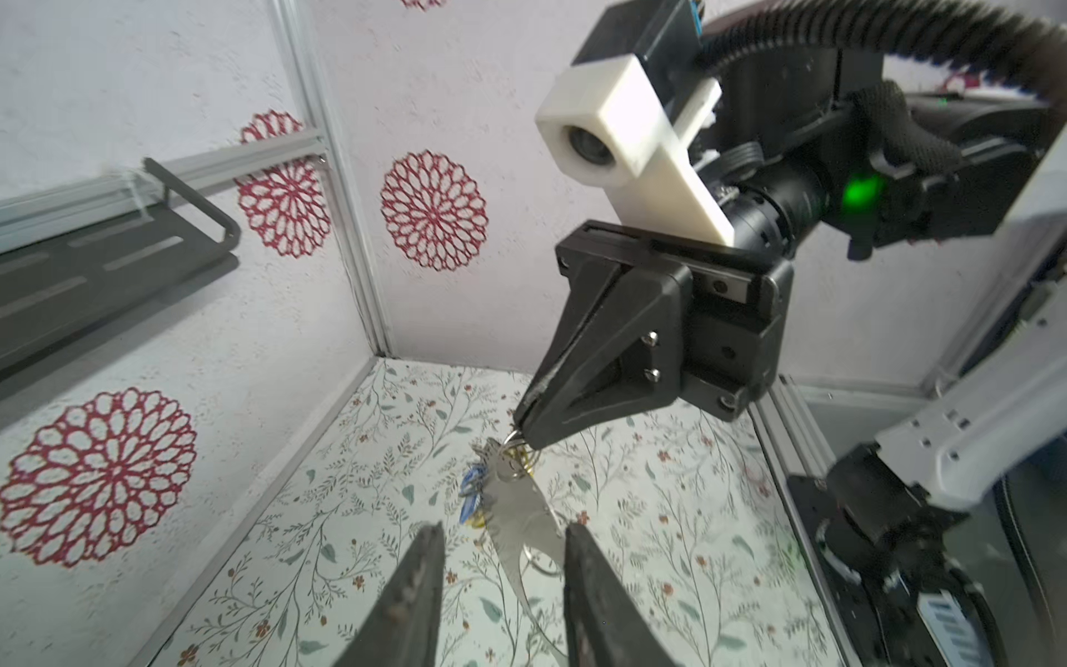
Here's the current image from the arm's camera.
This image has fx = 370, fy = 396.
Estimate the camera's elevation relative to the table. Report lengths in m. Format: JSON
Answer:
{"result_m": 0.481}
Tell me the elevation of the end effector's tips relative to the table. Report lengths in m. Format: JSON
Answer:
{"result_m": 0.387}
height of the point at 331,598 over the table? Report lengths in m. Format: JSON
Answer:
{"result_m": 0.000}
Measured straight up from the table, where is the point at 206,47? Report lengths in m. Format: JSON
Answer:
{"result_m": 0.521}
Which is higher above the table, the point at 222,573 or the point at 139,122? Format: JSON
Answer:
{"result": "point at 139,122"}
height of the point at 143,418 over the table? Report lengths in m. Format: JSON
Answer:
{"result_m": 0.189}
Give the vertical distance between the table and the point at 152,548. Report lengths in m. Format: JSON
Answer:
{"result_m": 0.056}
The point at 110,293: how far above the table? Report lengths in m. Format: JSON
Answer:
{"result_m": 0.352}
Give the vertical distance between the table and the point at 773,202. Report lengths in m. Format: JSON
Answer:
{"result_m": 0.419}
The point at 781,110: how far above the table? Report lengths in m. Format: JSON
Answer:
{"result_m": 0.456}
